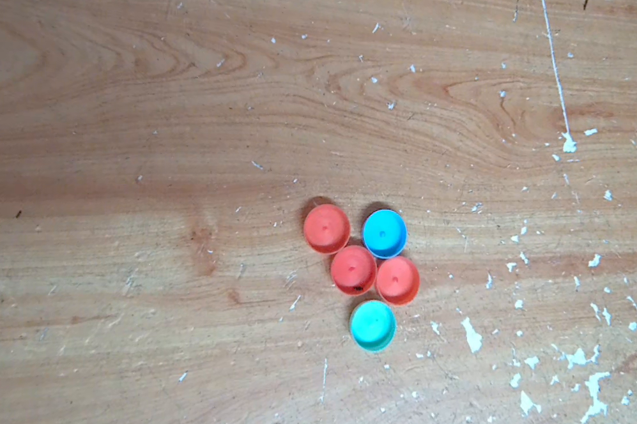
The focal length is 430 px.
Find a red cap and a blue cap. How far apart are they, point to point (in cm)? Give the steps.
Red cap: at (397, 285), depth ≈ 25.2 cm
Blue cap: at (384, 234), depth ≈ 25.3 cm
Gap in the image plane ≈ 2.9 cm
Depth gap = 25.3 − 25.2 = 0.1 cm
Straight-line distance = √(gap in the image plane² + depth gap²) = √(2.9² + 0.1²) = 2.9 cm
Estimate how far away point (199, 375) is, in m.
0.226
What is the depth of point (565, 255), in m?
0.284
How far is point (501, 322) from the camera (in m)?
0.269
